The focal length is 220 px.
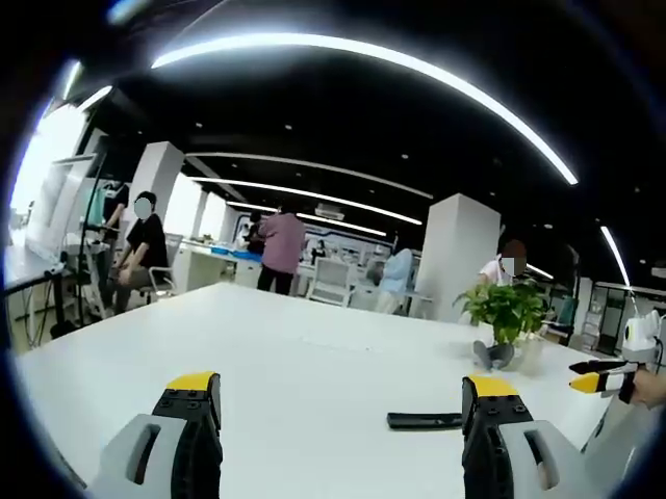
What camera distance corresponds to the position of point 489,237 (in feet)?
9.16

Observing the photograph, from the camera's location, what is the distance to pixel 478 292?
0.76 metres

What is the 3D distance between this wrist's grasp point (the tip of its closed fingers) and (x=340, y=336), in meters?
0.60

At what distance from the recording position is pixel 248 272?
2.49 m

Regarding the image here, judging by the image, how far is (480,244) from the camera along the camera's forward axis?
2.79m

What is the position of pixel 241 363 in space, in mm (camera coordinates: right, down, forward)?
(-206, 194, 379)

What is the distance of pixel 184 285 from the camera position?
2.19m

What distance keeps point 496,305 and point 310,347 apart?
64.7 centimetres

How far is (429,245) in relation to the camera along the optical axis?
11.342 feet

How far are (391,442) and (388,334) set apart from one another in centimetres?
59.7

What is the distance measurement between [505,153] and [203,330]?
2779mm

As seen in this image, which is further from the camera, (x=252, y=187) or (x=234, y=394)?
(x=252, y=187)

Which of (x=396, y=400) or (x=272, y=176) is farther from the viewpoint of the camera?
(x=272, y=176)

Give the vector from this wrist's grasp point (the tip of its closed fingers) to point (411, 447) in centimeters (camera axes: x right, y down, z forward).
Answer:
(10.1, 21.2, 10.5)

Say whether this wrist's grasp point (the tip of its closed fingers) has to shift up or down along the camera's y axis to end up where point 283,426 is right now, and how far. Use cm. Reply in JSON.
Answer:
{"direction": "down", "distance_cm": 17.3}

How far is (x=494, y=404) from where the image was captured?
0.213 ft

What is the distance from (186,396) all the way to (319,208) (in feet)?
15.26

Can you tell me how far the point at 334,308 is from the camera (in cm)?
109.8

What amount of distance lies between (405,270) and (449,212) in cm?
140.3

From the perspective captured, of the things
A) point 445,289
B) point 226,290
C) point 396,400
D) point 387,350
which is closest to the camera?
point 396,400

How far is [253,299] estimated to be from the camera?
0.89 m

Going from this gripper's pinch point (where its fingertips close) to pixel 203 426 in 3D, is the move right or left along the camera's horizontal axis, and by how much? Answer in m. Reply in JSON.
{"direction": "left", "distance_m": 0.051}

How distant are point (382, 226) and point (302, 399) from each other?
4.52 m

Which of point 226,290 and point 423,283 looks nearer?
point 226,290

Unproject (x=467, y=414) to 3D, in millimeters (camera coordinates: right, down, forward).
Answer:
(58, 69, 74)

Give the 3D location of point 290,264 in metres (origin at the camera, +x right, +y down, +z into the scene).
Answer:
(-0.561, -0.027, 2.270)

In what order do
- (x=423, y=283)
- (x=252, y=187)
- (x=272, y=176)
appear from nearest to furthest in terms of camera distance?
(x=423, y=283), (x=272, y=176), (x=252, y=187)
